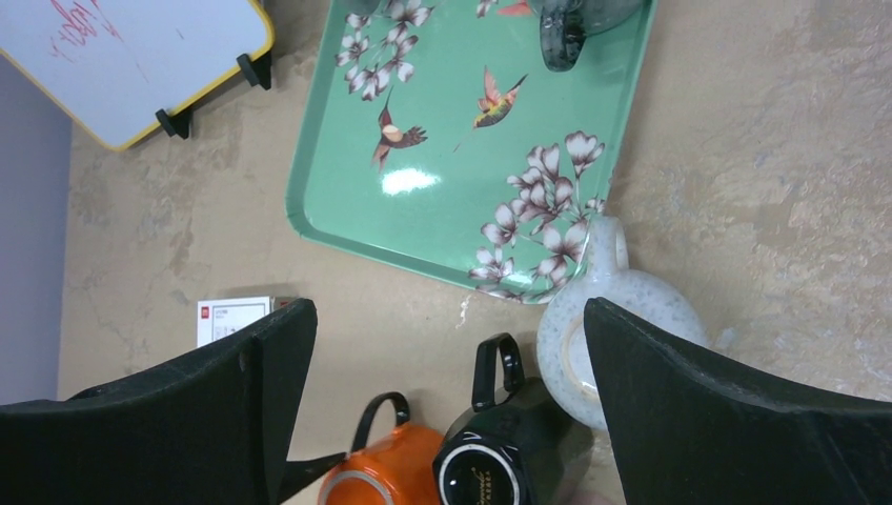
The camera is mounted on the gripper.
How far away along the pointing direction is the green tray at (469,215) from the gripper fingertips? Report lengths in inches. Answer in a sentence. To be level with the green tray at (469,215), the gripper must still advance 7.2 inches.
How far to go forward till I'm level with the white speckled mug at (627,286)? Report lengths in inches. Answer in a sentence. The fingertips would draw even with the white speckled mug at (627,286) after a forward move of 2.5 inches.
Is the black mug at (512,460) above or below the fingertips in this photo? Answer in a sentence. The black mug at (512,460) appears below the fingertips in the photo.
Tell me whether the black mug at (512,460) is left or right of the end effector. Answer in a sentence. In the photo, the black mug at (512,460) is found to the right of the gripper.
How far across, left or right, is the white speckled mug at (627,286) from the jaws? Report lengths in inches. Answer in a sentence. Relative to the jaws, the side-to-side position of the white speckled mug at (627,286) is 3.8 inches to the right.
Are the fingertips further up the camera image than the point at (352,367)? Yes.
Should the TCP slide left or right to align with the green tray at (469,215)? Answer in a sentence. The side of the gripper that the green tray at (469,215) is on is the right.
